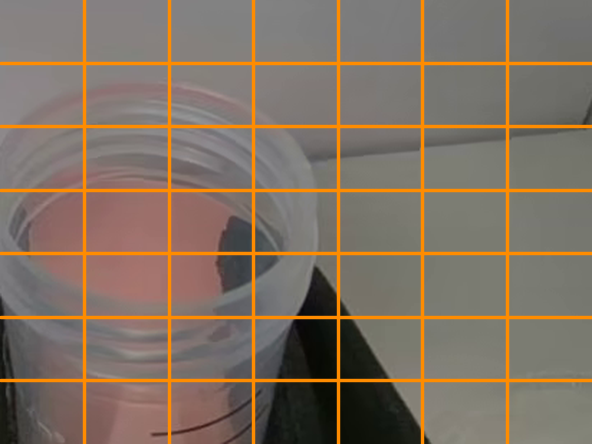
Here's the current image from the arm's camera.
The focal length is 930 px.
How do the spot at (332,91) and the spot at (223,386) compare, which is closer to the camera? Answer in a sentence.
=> Looking at the spot at (332,91) and the spot at (223,386), the camera sits closer to the spot at (223,386).
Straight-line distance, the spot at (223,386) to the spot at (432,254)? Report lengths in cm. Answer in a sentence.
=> The distance separating the spot at (223,386) and the spot at (432,254) is roughly 29.6 centimeters.
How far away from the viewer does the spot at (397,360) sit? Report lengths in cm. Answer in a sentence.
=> The depth of the spot at (397,360) is 35.5 centimeters.
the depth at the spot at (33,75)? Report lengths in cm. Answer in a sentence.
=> The spot at (33,75) has a depth from the camera of 34.8 centimeters.
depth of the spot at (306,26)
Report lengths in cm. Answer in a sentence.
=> The distance from the camera to the spot at (306,26) is 36.3 centimeters.
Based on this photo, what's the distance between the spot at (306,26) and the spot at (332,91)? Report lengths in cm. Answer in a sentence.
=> The segment joining the spot at (306,26) and the spot at (332,91) has a length of 3.7 centimeters.
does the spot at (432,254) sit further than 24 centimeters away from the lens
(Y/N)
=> Y
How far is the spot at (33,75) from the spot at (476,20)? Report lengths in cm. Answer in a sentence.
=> The spot at (33,75) and the spot at (476,20) are 16.7 centimeters apart.
